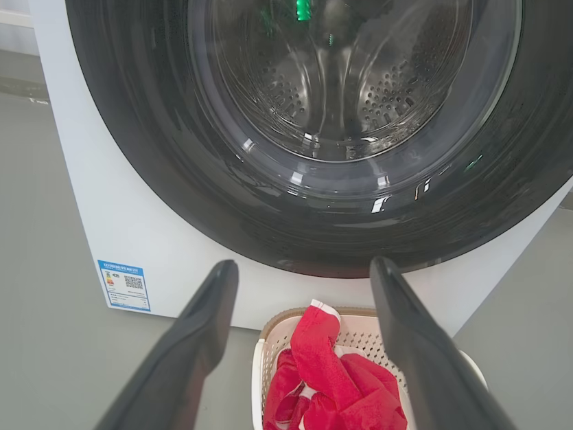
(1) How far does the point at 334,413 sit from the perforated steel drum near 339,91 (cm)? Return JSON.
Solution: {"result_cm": 40.3}
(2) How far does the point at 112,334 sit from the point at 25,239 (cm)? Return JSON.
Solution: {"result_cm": 34.2}
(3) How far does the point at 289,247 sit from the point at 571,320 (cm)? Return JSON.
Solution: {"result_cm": 85.3}
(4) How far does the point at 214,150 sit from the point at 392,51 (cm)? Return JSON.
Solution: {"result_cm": 22.2}
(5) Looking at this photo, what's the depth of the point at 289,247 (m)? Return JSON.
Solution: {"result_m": 0.430}
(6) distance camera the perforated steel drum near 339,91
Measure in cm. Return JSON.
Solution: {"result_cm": 40.4}
